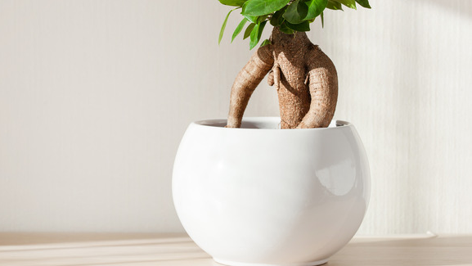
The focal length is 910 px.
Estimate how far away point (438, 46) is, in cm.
98.8
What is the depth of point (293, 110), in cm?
83.4
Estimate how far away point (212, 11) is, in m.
0.999
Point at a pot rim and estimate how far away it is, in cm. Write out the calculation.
Location: (264, 125)
Edge pixels: (191, 123), (352, 127)
Size in pixels = sqrt((352 - 191)**2 + (127 - 123)**2) = 161 px
Real size ~ 16.0 cm
Distance = focal length * real size / size in pixels = 910 * 16.0 / 161 = 90.4 cm
